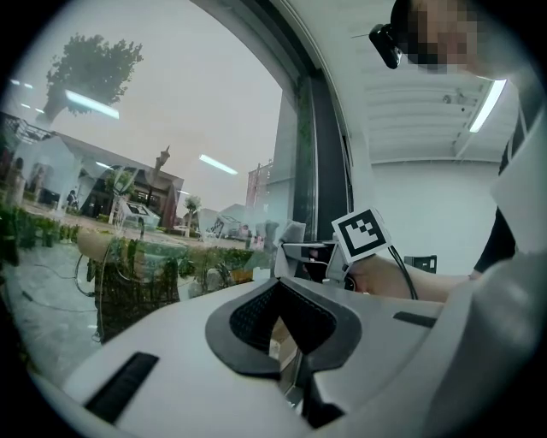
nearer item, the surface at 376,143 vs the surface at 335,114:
the surface at 335,114
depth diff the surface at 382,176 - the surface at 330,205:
1185 mm
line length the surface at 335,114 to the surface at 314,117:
118 mm
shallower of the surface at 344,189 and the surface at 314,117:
the surface at 344,189
